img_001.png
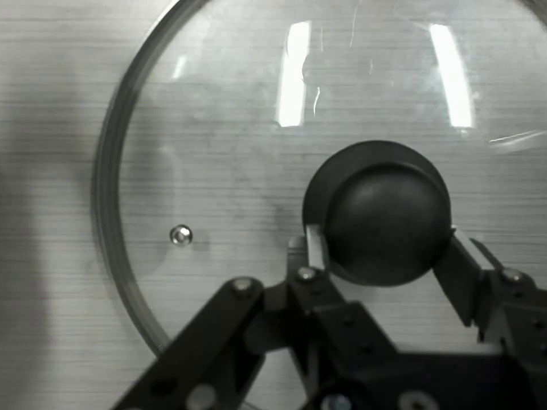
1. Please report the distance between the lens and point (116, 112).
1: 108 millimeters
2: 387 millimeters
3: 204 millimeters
3
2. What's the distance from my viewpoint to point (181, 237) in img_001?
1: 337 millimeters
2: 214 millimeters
2
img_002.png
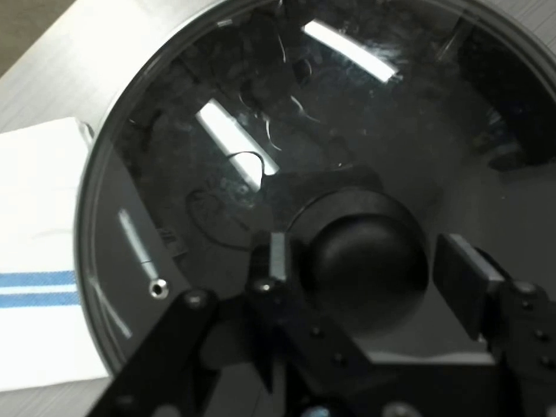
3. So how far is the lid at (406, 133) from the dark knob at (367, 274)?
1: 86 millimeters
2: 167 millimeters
1
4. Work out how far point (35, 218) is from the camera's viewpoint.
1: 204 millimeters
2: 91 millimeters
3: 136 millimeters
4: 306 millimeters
4
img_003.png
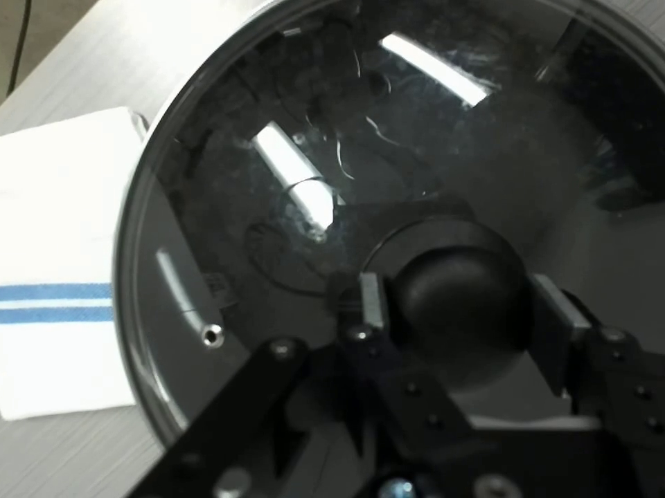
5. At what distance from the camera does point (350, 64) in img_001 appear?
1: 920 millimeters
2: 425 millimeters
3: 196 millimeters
3
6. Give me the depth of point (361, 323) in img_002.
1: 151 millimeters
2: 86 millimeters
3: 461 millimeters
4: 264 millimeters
1
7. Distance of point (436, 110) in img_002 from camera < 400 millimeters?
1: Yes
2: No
1
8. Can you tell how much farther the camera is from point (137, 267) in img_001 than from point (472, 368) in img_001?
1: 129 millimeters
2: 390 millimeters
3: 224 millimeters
1
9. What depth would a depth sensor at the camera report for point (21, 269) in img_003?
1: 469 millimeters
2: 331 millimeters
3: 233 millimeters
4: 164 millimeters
2
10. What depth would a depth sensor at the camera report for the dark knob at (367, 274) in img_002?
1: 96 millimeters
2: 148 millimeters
2
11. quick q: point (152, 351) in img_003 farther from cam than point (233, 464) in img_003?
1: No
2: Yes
2
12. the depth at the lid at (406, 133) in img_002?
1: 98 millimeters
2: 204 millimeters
2
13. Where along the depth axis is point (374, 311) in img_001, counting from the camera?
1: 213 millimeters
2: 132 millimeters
1
